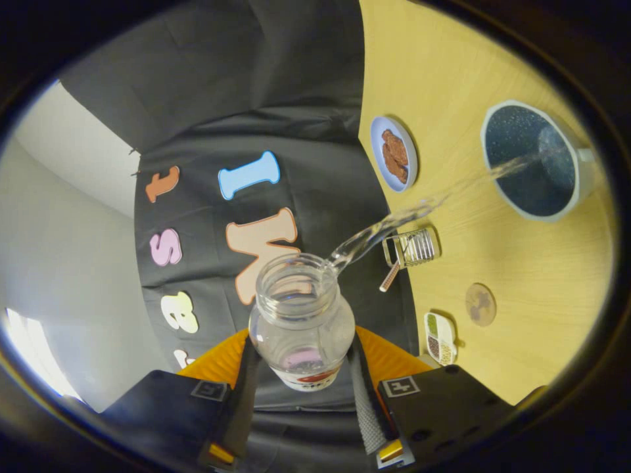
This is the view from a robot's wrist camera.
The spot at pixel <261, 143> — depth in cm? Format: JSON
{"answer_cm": 91.2}

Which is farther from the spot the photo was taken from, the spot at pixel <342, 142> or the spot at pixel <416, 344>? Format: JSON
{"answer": "spot at pixel <342, 142>"}

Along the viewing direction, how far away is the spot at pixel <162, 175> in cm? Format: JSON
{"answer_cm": 105.2}

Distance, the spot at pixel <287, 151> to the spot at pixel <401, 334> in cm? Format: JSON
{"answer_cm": 97.8}

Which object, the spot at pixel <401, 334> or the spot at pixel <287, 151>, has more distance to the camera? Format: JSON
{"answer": "spot at pixel <287, 151>"}

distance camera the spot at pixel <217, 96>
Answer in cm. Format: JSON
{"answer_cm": 71.6}

